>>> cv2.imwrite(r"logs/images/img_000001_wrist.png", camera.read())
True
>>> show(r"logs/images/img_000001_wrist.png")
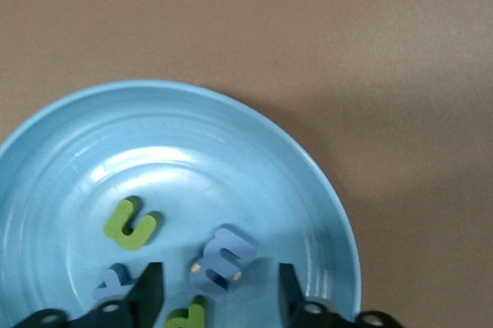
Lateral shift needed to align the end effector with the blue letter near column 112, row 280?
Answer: 5.8 cm to the left
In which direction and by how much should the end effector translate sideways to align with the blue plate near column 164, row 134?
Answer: 2.8 cm to the left
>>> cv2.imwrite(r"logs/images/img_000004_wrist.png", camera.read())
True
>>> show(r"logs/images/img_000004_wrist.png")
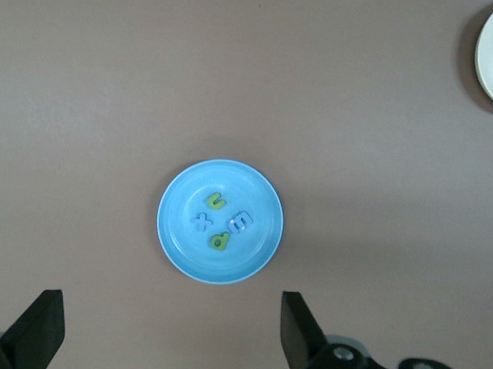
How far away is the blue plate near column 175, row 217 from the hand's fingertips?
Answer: around 43.7 cm
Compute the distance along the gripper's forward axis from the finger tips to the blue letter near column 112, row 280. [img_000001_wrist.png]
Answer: around 0.7 cm
